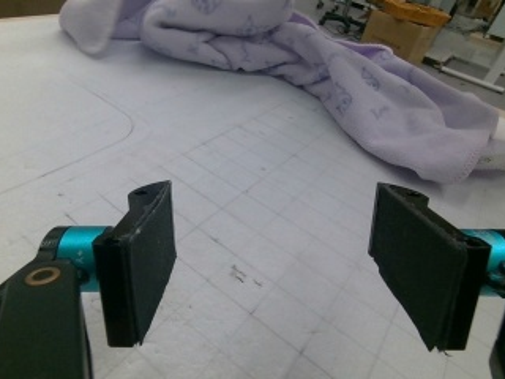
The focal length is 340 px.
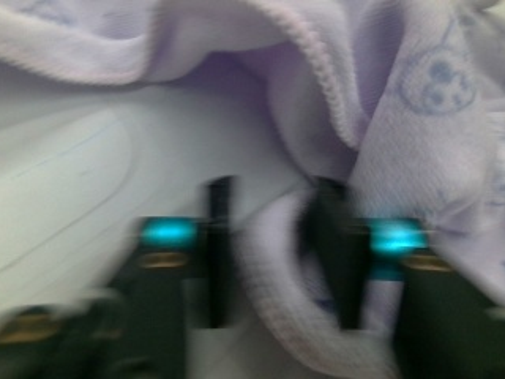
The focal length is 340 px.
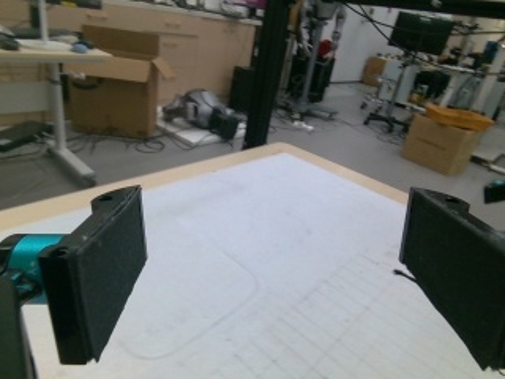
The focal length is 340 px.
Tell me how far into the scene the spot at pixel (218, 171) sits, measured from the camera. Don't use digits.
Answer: fifty-seven centimetres
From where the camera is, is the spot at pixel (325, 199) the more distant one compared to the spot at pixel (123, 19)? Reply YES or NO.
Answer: NO
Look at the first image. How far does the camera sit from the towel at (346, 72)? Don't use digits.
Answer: twenty-nine centimetres
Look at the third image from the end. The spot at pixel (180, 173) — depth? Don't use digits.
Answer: twenty centimetres
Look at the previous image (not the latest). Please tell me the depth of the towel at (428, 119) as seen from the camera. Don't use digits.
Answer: nine centimetres
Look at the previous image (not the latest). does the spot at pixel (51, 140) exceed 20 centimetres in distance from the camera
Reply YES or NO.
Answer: NO
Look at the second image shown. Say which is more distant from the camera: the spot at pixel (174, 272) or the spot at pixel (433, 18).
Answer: the spot at pixel (433, 18)
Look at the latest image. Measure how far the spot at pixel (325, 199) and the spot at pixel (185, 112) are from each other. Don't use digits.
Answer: two hundred seventeen centimetres
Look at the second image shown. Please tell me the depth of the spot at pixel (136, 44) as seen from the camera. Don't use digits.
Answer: twelve centimetres
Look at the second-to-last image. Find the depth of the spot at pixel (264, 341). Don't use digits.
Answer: nine centimetres
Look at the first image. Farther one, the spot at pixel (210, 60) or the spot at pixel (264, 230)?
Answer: the spot at pixel (210, 60)
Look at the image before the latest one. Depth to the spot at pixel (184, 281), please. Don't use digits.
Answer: six centimetres
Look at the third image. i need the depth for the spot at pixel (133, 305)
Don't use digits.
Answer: twenty-nine centimetres
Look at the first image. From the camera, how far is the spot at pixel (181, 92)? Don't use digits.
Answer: twenty-eight centimetres
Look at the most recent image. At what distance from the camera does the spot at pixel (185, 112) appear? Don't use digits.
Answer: two hundred fifty-three centimetres
